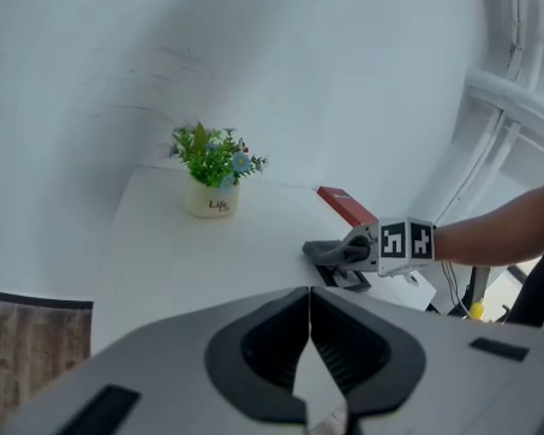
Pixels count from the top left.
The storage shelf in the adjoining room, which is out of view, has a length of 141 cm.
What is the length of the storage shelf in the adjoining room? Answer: The storage shelf is 141 cm long.
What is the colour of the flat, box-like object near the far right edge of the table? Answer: Red
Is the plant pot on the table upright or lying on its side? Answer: The plant pot is upright.
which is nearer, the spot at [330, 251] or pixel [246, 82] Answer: spot at [330, 251]
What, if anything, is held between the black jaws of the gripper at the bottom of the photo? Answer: Nothing
